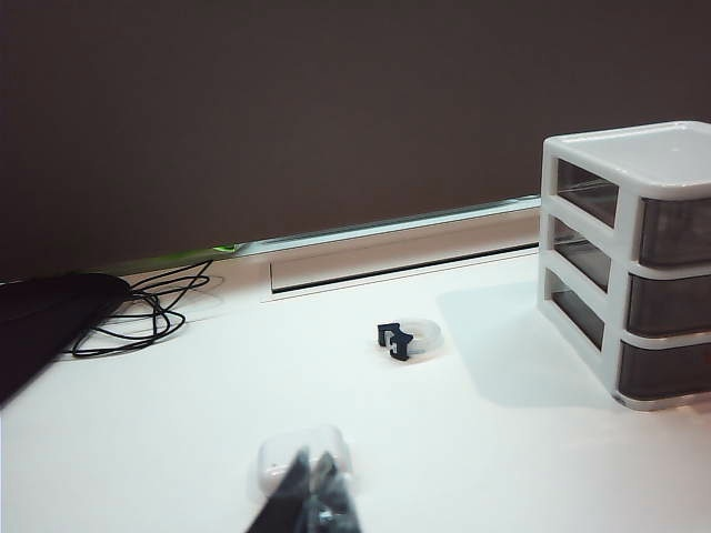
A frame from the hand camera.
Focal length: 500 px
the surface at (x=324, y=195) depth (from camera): 66.1 cm
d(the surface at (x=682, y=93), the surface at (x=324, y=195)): 51.4 cm
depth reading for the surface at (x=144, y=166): 60.2 cm
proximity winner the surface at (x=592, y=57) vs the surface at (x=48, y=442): the surface at (x=48, y=442)
